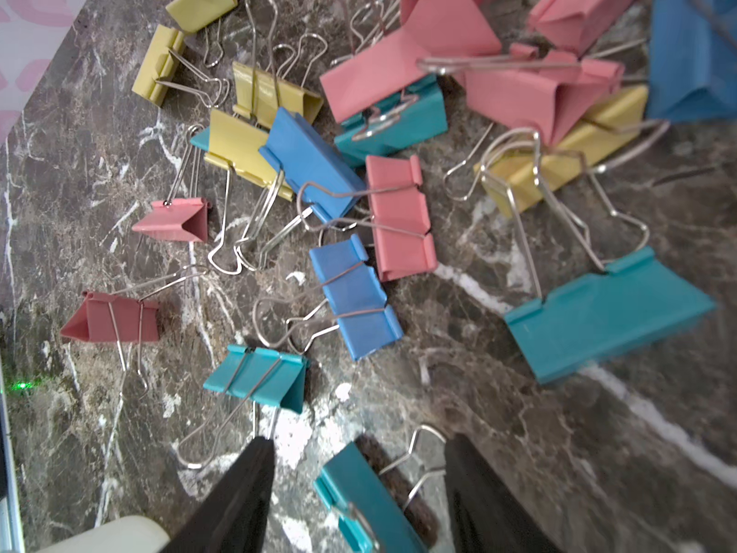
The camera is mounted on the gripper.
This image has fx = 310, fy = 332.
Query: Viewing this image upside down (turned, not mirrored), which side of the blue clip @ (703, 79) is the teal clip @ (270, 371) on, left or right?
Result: right
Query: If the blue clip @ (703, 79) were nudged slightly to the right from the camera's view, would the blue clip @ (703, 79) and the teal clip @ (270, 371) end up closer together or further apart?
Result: further apart
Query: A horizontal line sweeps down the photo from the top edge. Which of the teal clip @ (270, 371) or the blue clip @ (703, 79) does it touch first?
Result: the blue clip
